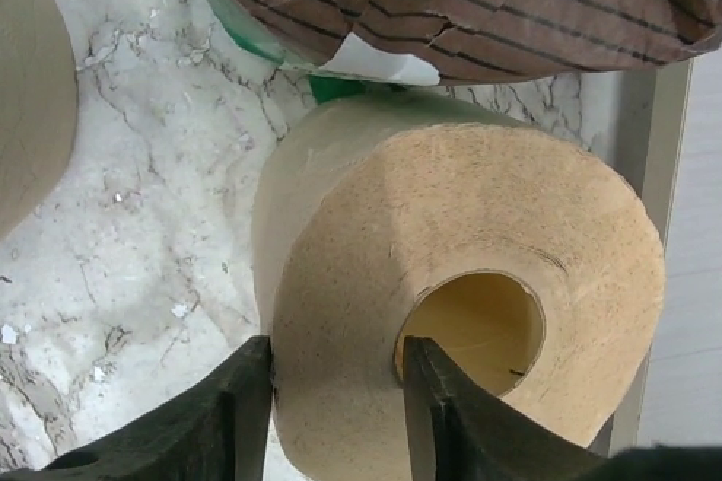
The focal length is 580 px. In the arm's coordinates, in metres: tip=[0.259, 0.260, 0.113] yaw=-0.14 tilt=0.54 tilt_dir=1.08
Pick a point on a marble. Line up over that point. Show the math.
Marble: pixel (114, 298)
Going straight down, the gripper lands at: (338, 345)
Gap right in the image ≈ -0.076 m
Gap up in the image ≈ -0.023 m (measured in the arm's xy plane; from this camera angle, the point appears above the landing spot)
Image right, in the arm's axes = (cos(yaw), sin(yaw)) = (cos(-0.14), sin(-0.14)) = (0.990, -0.140)
Image up, in the arm's axes = (-sin(yaw), cos(yaw)) = (0.140, 0.990)
Move = gap right * image right + gap up * image up = -0.076 * (0.990, -0.140) + (-0.023) * (0.140, 0.990) = (-0.078, -0.012) m
New position = tip + move = (0.259, 0.260) + (-0.078, -0.012) = (0.181, 0.248) m
Distance to move = sqrt((-0.078)^2 + (-0.012)^2) = 0.079 m
Lined up before the move (within 0.02 m)? 0.079 >= 0.02, so no
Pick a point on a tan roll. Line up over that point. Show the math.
Tan roll: pixel (422, 214)
Going straight down, the gripper lands at: (338, 345)
Gap right in the image ≈ 0.017 m
Gap up in the image ≈ 0.038 m
Image right, in the arm's axes = (cos(yaw), sin(yaw)) = (cos(-0.14), sin(-0.14)) = (0.990, -0.140)
Image up, in the arm's axes = (-sin(yaw), cos(yaw)) = (0.140, 0.990)
Move = gap right * image right + gap up * image up = 0.017 * (0.990, -0.140) + 0.038 * (0.140, 0.990) = (0.022, 0.035) m
New position = tip + move = (0.259, 0.260) + (0.022, 0.035) = (0.281, 0.295) m
Distance to move = sqrt(0.022^2 + 0.035^2) = 0.041 m
Lined up before the move (within 0.02 m)? 0.041 >= 0.02, so no
